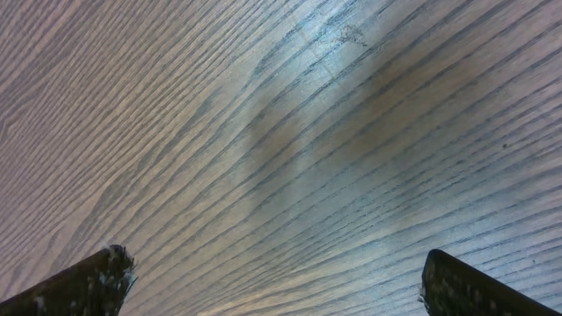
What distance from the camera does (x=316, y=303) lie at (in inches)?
7.79

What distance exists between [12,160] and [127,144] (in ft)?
0.380

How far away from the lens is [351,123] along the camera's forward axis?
0.509 feet

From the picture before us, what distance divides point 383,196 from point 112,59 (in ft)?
0.591

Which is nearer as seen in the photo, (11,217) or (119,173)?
(119,173)

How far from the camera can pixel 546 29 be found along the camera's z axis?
0.400 ft

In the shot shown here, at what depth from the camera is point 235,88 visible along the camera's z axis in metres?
0.166

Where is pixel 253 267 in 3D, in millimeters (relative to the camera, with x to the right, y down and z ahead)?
(-19, 75, 202)

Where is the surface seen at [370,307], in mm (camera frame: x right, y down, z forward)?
(57, 94, 188)

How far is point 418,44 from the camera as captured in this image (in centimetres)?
13.6

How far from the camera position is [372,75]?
0.145 m

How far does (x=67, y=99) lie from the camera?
19.9 centimetres

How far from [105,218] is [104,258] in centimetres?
16.9

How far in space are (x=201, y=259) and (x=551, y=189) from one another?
207mm

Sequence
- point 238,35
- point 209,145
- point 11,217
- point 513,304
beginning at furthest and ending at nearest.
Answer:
point 11,217, point 209,145, point 238,35, point 513,304

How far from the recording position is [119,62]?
18.0 cm

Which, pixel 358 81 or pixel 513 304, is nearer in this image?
pixel 513 304

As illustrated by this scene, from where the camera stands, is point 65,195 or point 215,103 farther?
point 65,195

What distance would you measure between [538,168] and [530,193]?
13 millimetres

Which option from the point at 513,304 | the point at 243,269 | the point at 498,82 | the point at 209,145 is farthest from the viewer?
the point at 243,269

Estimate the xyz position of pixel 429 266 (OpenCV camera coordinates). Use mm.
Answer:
(47, 34, 93)

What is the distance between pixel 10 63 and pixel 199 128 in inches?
5.77

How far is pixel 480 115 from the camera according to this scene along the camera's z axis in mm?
138
